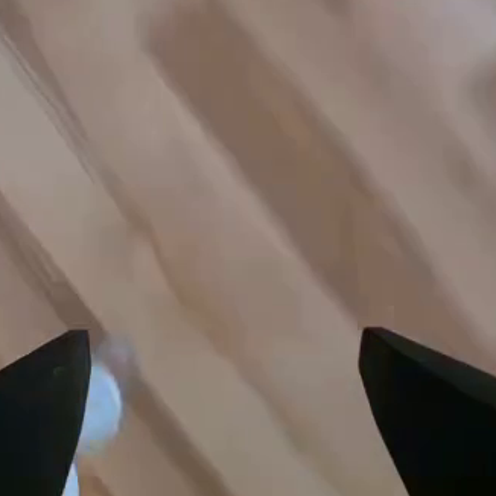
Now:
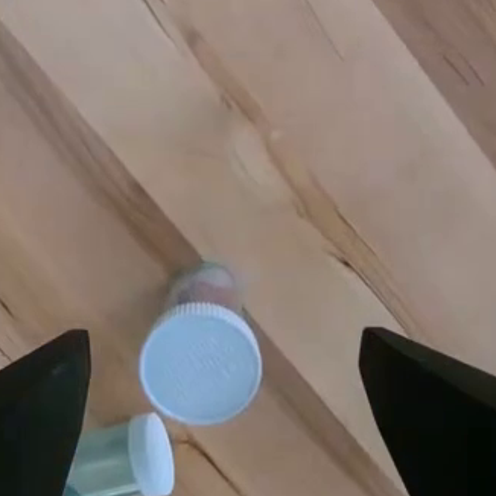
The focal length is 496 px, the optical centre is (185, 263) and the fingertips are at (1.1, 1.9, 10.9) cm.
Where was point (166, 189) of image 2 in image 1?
[84, 279]
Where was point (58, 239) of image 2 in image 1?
[4, 317]
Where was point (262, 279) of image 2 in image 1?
[152, 350]
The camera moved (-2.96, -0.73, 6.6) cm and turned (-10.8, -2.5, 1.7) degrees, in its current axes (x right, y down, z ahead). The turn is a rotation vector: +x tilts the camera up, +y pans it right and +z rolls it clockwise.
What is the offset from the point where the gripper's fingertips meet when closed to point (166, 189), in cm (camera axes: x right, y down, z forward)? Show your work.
Same point in image 1: (84, 279)
Lens distortion: small
Without the rotation = (84, 279) rotated by (10.8, 2.5, -1.7) degrees = (105, 188)
Disparity in x = 105 - 166 = -61 px
Pixels from centre = 105 - 185 = -80 px
Depth = (focal length * move right - pixels from centre * move ahead) / disparity = (496 * (-2.96) - (-80) * 6.6) / (-61) = (-1468.16 - (-528)) / (-61) = -940.16 / (-61) = 15.4 cm
Right of the camera = (x - centre x) * depth / focal length = (166 - 185) * 15.4 / 496 = -0.6 cm
Down from the camera = (y - centre y) * depth / focal length = (189 - 263) * 15.4 / 496 = -2.3 cm
Offset = (right, down, depth) - fingertips = (-0.6, -2.3, 15.4) - (1.1, 1.9, 10.9) = (-1.7, -4.2, 4.5) cm
Is that point where the fingertips would close? no
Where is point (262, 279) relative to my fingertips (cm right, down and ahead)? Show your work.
Same point in image 1: (152, 350)
Lens distortion: small
Without the rotation = (152, 350) rotated by (10.8, 2.5, -1.7) degrees = (175, 256)
Disparity in x = 175 - 262 = -87 px
Pixels from centre = 175 - 185 = -10 px
Depth = (focal length * move right - pixels from centre * move ahead) / disparity = (496 * (-2.96) - (-10) * 6.6) / (-87) = (-1468.16 - (-66)) / (-87) = -1402.16 / (-87) = 16.1 cm
Right of the camera = (x - centre x) * depth / focal length = (262 - 185) * 16.1 / 496 = 2.5 cm
Down from the camera = (y - centre y) * depth / focal length = (279 - 263) * 16.1 / 496 = 0.5 cm
Offset = (right, down, depth) - fingertips = (2.5, 0.5, 16.1) - (1.1, 1.9, 10.9) = (1.4, -1.4, 5.2) cm
Is that point where the fingertips would close? no
